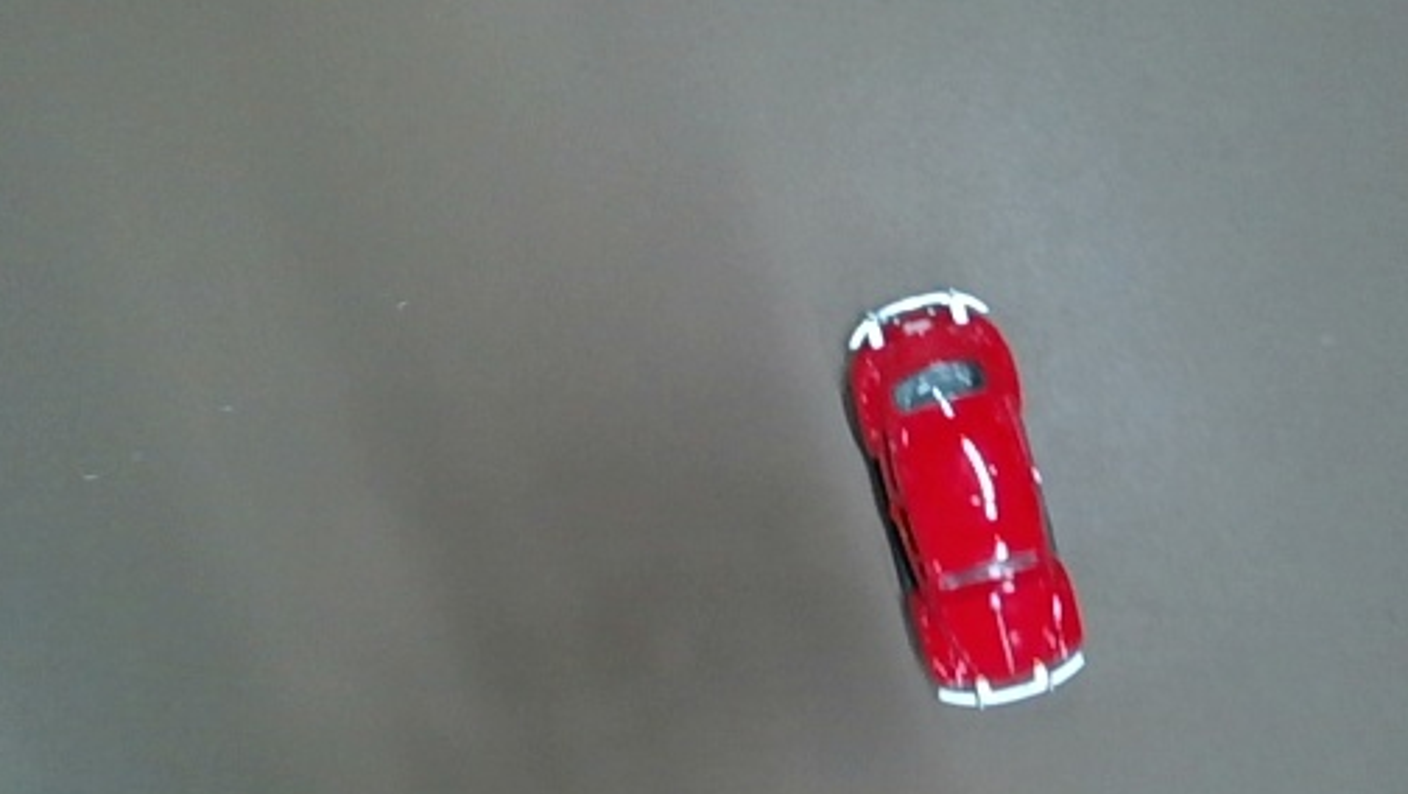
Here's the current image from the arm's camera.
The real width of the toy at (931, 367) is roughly 41 mm.
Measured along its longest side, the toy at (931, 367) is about 115 mm.
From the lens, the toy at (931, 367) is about 282 mm away.
